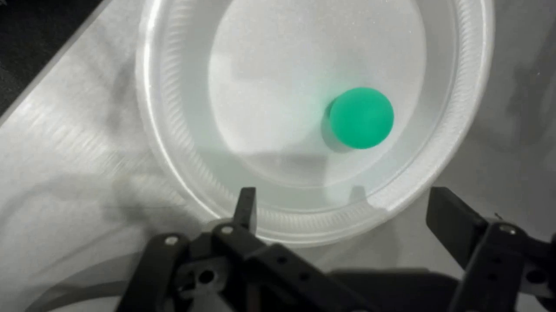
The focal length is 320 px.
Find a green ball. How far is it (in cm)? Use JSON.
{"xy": [362, 117], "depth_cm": 19.5}
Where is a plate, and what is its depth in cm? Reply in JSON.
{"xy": [282, 56], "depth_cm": 19.7}
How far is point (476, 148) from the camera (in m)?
0.283
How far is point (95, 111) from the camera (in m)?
0.179
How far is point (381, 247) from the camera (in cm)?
29.2
